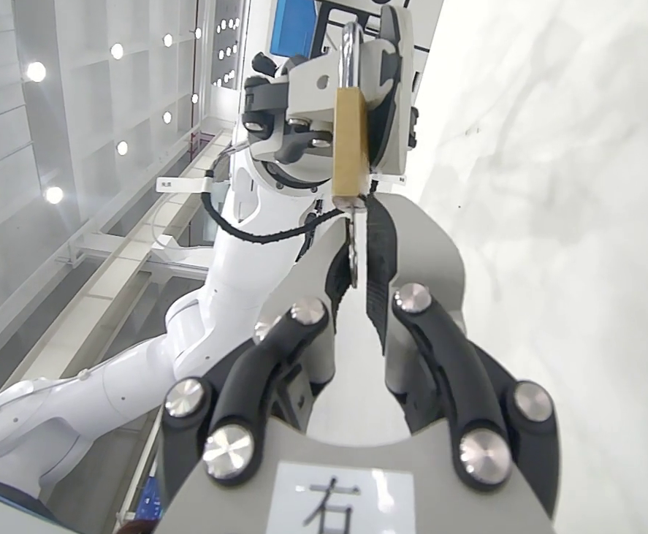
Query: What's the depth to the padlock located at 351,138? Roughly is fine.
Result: approx. 4 inches
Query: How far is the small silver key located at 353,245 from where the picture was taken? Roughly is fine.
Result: approx. 5 inches
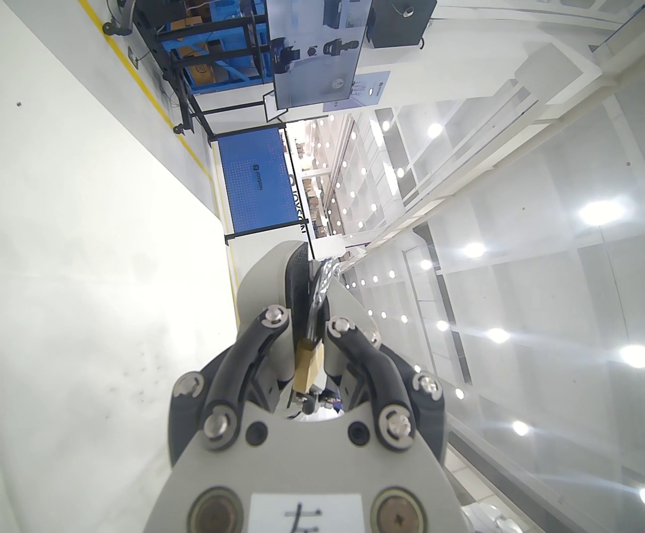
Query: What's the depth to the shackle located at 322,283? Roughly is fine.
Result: approx. 4 inches
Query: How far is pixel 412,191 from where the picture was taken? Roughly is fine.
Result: approx. 183 inches
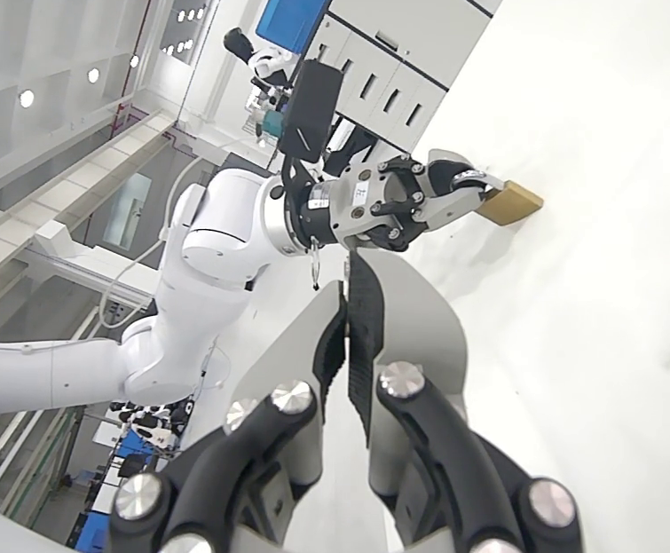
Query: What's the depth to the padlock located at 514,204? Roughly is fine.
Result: approx. 13 inches
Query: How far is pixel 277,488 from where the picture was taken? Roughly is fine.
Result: approx. 3 inches
